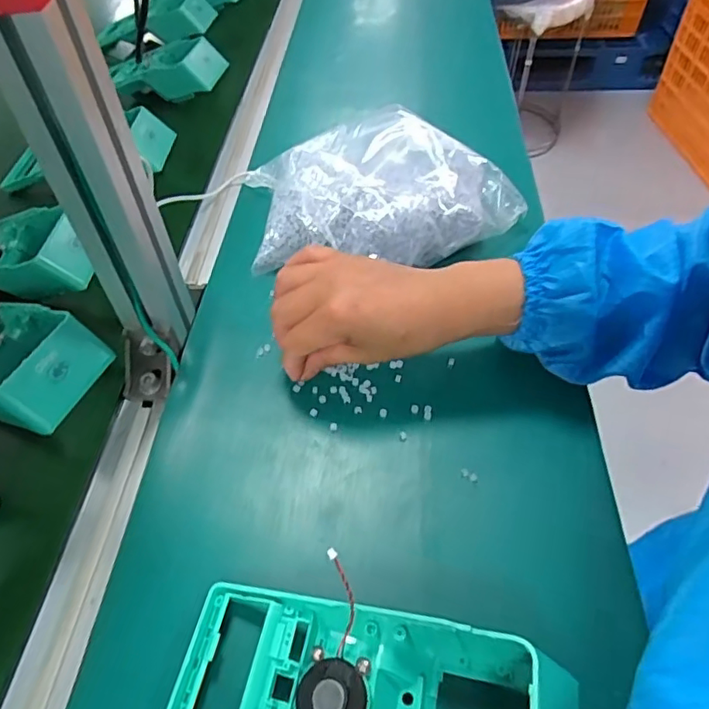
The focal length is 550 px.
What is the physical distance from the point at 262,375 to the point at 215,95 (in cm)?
48.2

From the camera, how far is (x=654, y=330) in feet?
1.151

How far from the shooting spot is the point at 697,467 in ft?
3.650

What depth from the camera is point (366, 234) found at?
18.31 inches

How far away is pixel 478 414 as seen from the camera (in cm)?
39.7

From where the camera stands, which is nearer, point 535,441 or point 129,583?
point 129,583

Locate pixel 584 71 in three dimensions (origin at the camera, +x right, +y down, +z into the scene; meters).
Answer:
(0.862, -1.066, 2.094)

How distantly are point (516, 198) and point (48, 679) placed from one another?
49.2cm

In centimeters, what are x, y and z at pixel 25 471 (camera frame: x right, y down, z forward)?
(-23.4, 8.3, 38.2)

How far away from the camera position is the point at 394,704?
0.926 ft

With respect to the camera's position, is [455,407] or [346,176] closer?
[455,407]

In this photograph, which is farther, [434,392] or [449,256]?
[449,256]

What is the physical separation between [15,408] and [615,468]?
1.097m

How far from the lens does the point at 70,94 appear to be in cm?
26.5

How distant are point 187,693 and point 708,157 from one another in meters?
1.965

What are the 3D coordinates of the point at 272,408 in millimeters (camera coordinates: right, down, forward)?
(-60, 39, 399)

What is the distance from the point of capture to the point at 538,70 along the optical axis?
2067 mm

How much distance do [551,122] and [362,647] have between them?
6.986ft

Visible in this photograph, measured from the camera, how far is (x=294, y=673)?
0.280 m

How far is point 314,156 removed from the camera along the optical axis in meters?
0.510

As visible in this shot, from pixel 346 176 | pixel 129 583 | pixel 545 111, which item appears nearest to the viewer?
pixel 129 583

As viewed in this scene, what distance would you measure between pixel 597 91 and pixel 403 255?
2096 mm

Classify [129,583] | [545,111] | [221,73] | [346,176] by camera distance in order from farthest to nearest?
[545,111]
[221,73]
[346,176]
[129,583]
